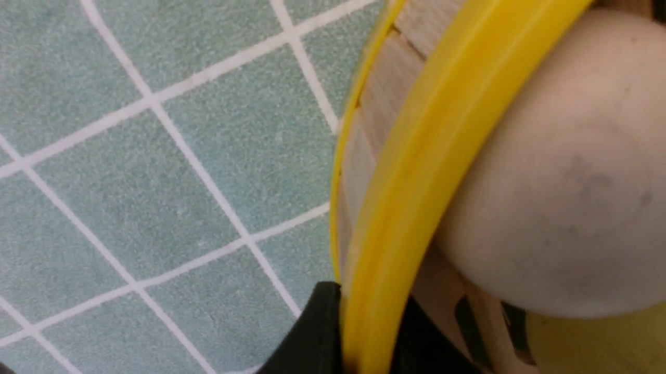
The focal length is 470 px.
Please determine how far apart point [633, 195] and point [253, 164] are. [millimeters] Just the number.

91

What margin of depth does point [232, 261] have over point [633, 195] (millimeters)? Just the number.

78

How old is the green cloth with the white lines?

I can't tell how old the cloth is from what I see.

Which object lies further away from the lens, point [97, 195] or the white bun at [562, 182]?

point [97, 195]

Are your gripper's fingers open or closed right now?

Partly open, either side of a yellow rim

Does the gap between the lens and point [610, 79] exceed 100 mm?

no

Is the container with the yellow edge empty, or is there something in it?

It isn't empty, as there is a smooth, rounded, whitish object in it.

